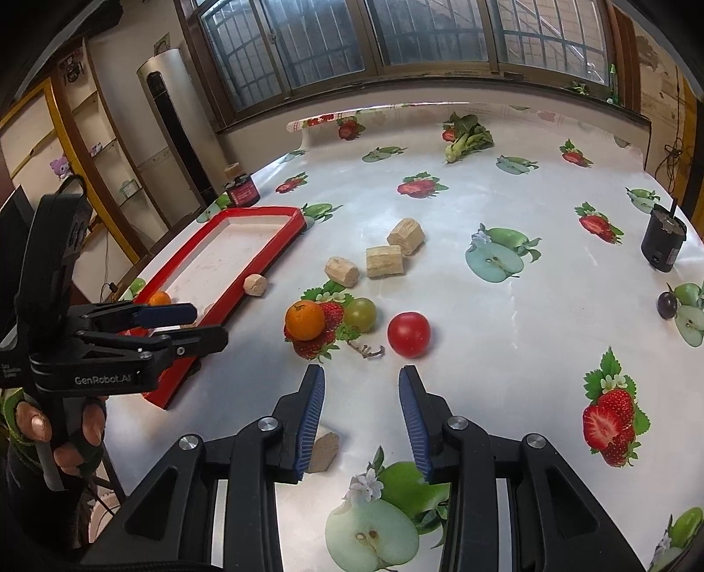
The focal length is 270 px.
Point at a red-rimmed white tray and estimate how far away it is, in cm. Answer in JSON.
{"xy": [238, 243], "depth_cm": 38.0}
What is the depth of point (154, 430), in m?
0.198
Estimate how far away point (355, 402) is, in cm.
18.7
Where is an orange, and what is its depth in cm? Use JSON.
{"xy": [304, 322], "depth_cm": 21.6}
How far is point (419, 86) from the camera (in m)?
0.961
